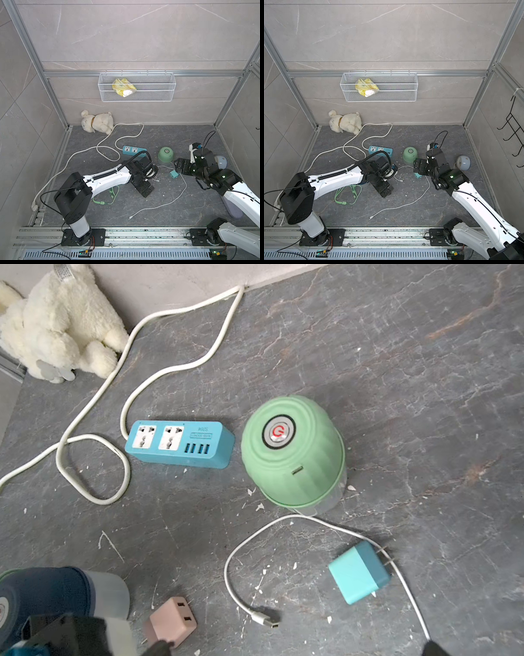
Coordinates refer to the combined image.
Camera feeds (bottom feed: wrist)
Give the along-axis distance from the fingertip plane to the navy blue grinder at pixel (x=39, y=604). Approx. 13.8 cm.
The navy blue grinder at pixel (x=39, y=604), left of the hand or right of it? Left.
